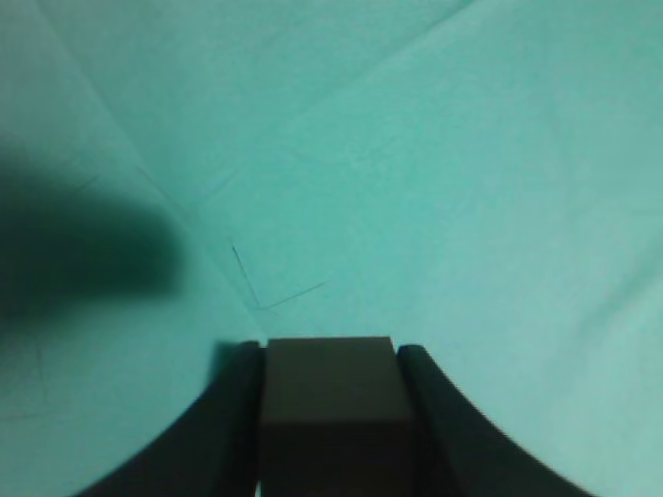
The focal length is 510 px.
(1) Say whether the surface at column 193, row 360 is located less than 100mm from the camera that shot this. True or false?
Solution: false
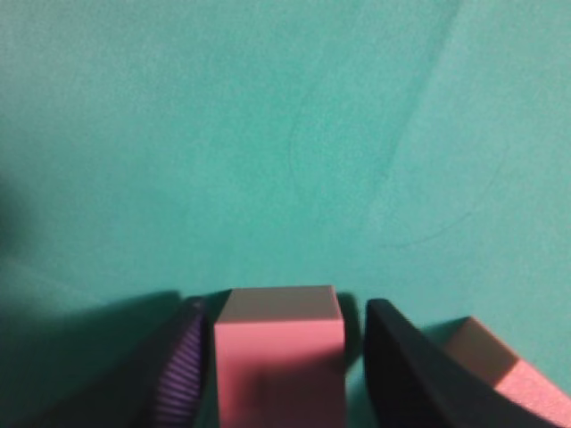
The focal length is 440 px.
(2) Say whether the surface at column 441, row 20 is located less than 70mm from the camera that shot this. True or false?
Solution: false
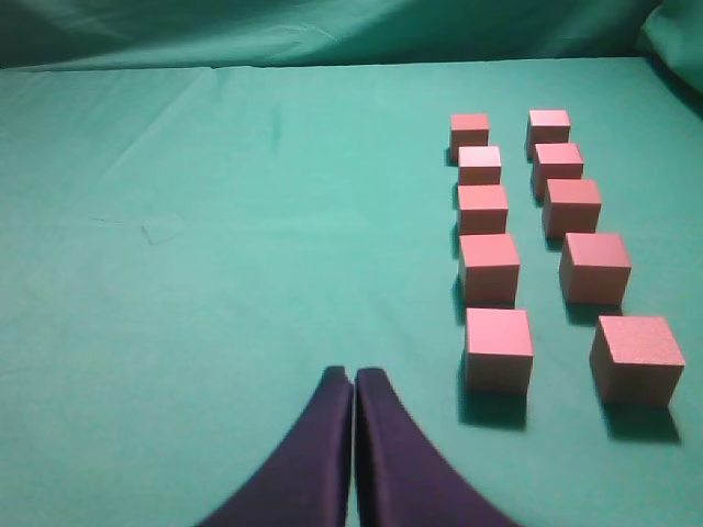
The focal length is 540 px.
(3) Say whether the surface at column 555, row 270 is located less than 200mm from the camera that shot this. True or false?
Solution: false
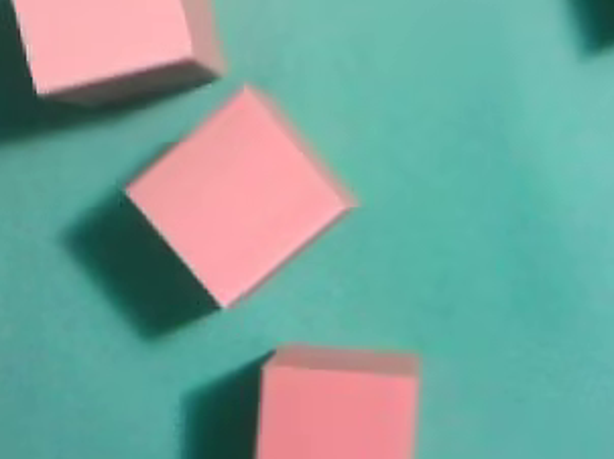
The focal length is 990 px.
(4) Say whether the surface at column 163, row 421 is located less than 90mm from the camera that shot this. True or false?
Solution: false
